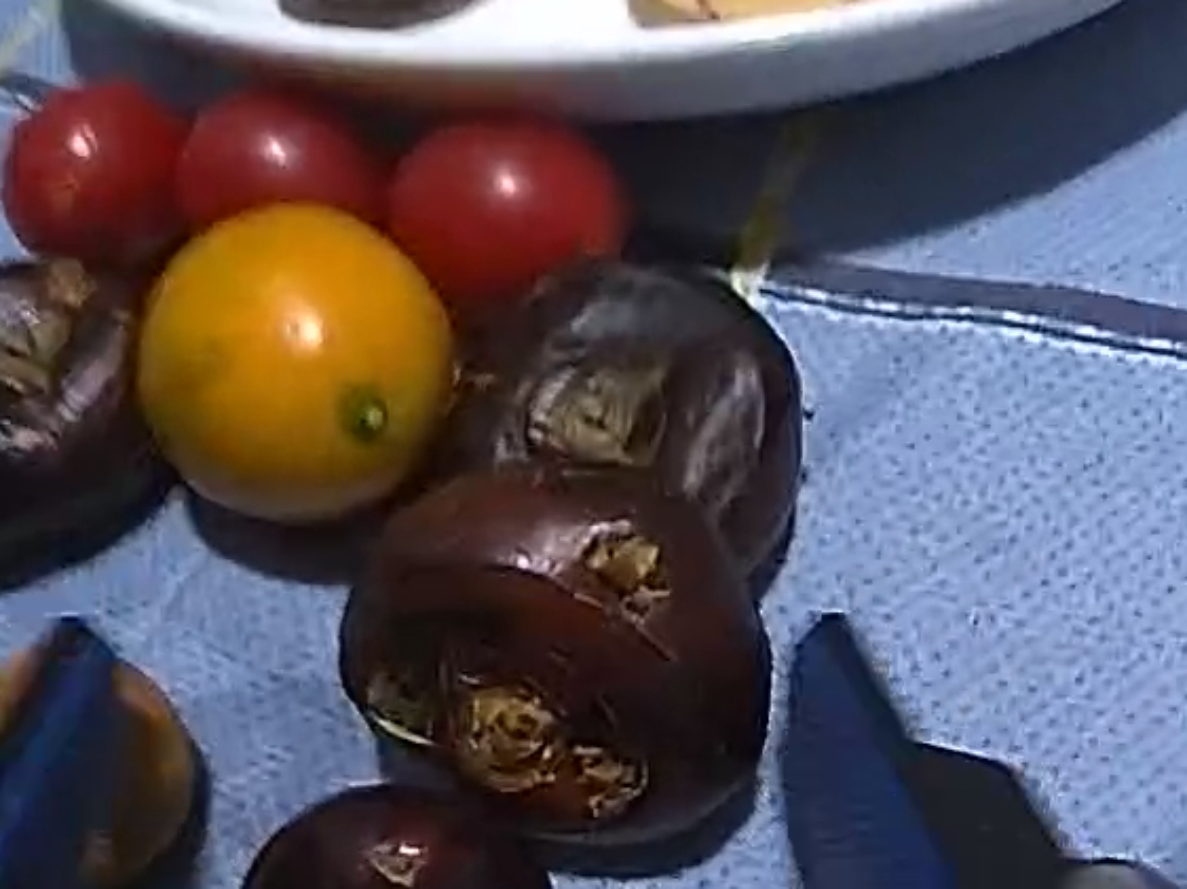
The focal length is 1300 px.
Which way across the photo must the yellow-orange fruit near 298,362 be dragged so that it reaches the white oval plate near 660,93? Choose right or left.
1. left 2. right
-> 2.
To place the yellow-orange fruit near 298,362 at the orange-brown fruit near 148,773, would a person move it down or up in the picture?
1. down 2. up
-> 1.
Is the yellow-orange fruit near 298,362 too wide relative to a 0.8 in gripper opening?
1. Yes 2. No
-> 1.
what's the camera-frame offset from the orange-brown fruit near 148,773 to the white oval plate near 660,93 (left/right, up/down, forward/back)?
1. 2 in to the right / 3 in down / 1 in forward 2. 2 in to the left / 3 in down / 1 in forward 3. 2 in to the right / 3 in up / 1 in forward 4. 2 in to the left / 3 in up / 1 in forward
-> 3.
